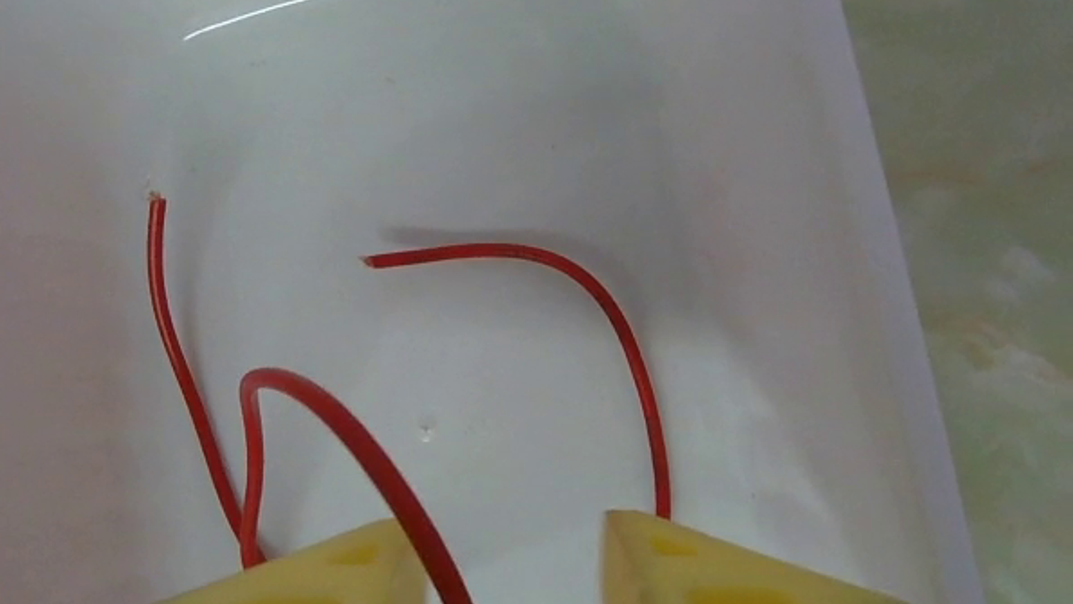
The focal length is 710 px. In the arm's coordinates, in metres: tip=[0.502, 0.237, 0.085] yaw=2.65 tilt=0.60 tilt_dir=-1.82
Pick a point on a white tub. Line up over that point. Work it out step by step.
White tub: at (460, 56)
Spot straight below the gripper: (560, 479)
Gap right in the image ≈ -0.019 m
Gap up in the image ≈ 0.097 m
Image right, in the arm's axes = (cos(yaw), sin(yaw)) = (cos(2.65), sin(2.65)) = (-0.882, 0.472)
Image up, in the arm's axes = (-sin(yaw), cos(yaw)) = (-0.472, -0.882)
Move = gap right × image right + gap up × image up = -0.019 × (-0.882, 0.472) + 0.097 × (-0.472, -0.882) = (-0.029, -0.095) m
Goal = tip + move = (0.502, 0.237) + (-0.029, -0.095) = (0.473, 0.142) m
Distance to move = √((-0.029)² + (-0.095)²) = 0.099 m
Already lined up (within 0.02 m)? 0.099 ≥ 0.02, so no
